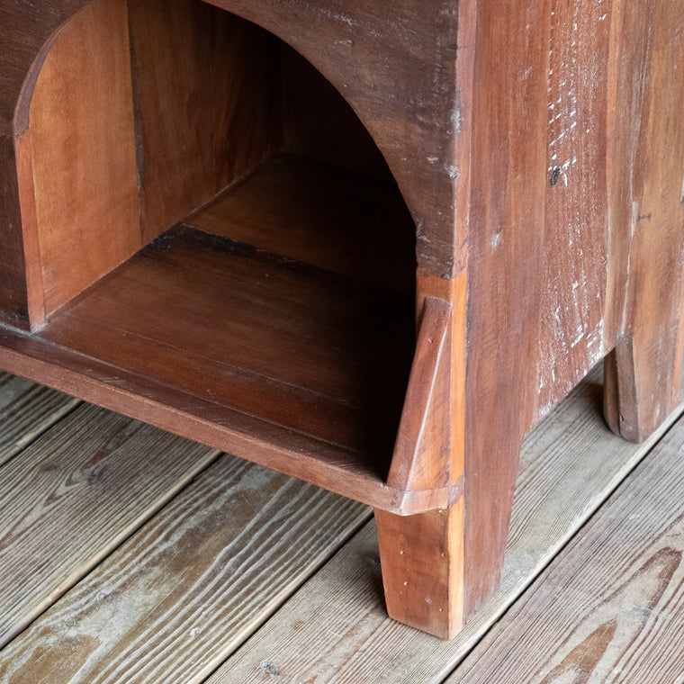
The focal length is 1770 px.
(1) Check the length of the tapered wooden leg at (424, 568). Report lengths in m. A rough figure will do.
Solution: About 0.1 meters.
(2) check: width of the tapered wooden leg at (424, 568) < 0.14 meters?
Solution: yes
